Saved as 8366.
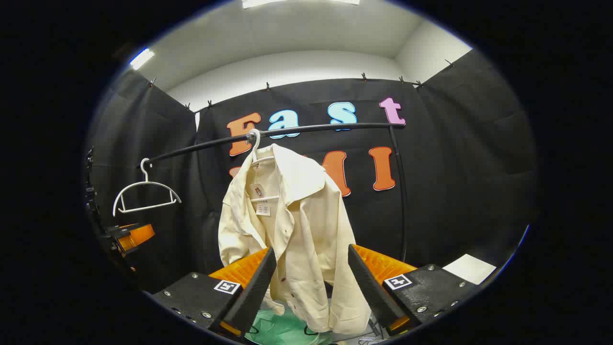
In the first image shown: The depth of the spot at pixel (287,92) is 43.6 inches.
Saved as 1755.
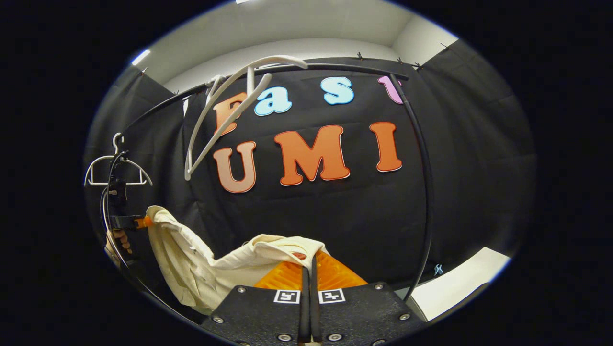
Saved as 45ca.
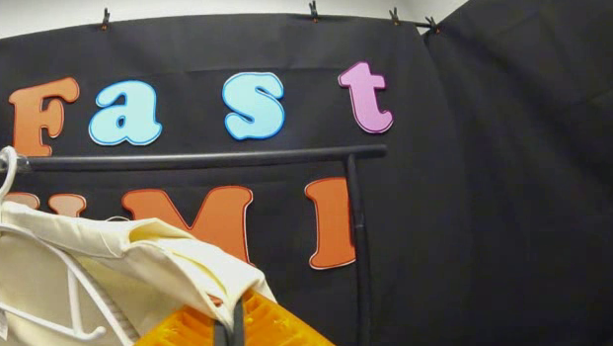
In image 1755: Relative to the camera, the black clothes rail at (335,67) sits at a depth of 10.5 inches.
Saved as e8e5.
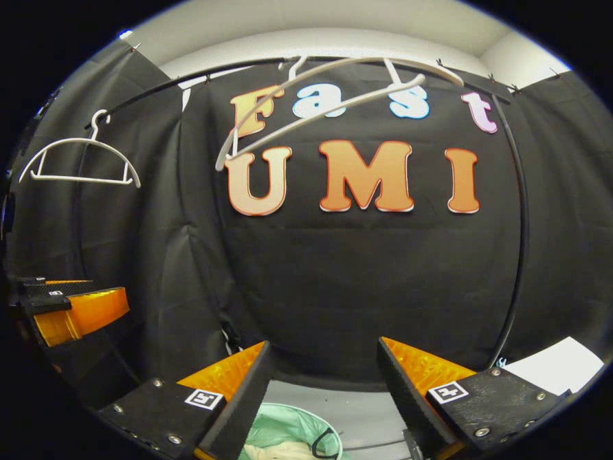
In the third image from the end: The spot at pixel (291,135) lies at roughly 33.1 inches from the camera.
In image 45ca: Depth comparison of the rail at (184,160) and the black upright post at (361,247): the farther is the black upright post.
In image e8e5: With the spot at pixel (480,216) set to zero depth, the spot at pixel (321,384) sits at 8.5 inches.
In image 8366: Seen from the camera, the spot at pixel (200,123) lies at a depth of 42.3 inches.
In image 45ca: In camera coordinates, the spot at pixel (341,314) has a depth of 36.5 inches.
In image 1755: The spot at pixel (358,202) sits 31.3 inches from the camera.
